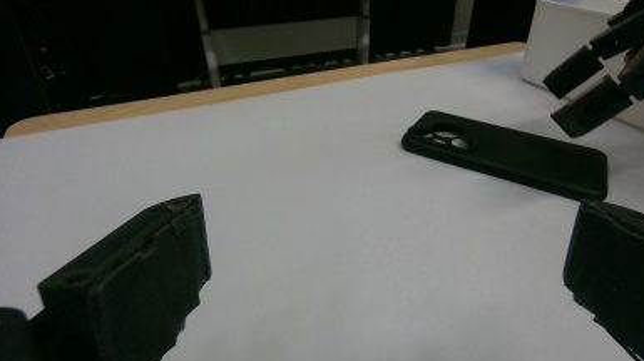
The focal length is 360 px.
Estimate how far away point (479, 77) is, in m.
0.472
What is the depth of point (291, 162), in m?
0.303
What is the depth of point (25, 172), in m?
0.284
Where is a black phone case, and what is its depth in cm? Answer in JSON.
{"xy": [557, 167], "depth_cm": 28.9}
